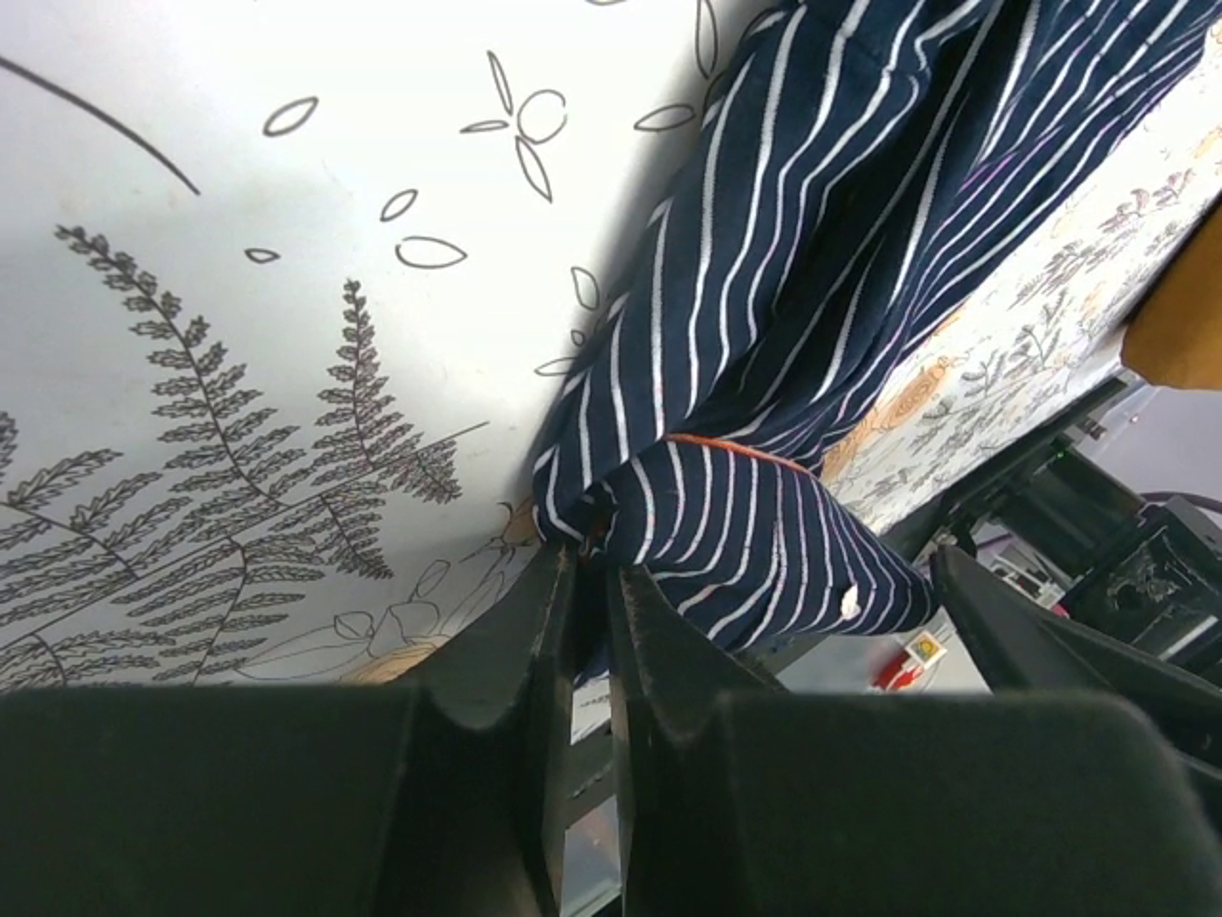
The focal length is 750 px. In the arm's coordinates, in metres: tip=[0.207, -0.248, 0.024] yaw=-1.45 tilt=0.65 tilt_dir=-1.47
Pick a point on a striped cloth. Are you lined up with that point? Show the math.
Striped cloth: pixel (888, 142)
Where the gripper would land if lowered straight down: (557, 519)
Error right in the picture ≈ 0.048 m
Error up in the picture ≈ 0.074 m
Picture right, in the arm's axes = (cos(yaw), sin(yaw)) = (cos(-1.45), sin(-1.45)) = (0.121, -0.993)
Picture up, in the arm's axes = (-sin(yaw), cos(yaw)) = (0.993, 0.121)
Move = error right * picture right + error up * picture up = 0.048 * (0.121, -0.993) + 0.074 * (0.993, 0.121) = (0.079, -0.039) m
Goal = tip + move = (0.207, -0.248) + (0.079, -0.039) = (0.286, -0.287) m
Length of the move = sqrt(0.079^2 + (-0.039)^2) = 0.088 m
Lined up (within 0.02 m)? 0.088 >= 0.02, so no
